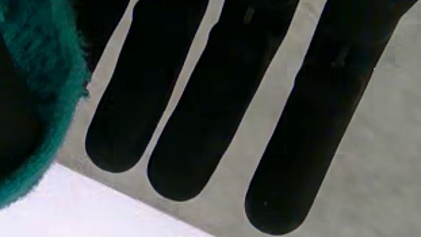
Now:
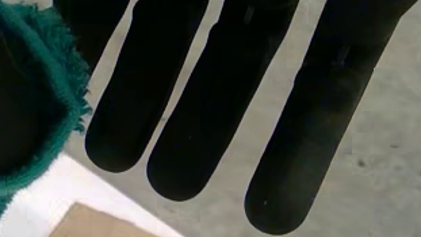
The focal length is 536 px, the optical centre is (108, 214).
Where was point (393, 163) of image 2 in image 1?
out of view
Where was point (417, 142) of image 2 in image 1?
out of view
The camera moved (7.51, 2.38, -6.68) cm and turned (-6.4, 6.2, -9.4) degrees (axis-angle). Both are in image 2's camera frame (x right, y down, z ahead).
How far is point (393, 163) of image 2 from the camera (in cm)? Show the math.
In image 1: out of view, so can't triangulate
Estimated depth: about 62.2 cm
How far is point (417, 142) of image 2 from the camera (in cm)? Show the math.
In image 1: out of view, so can't triangulate
Estimated depth: about 60.6 cm
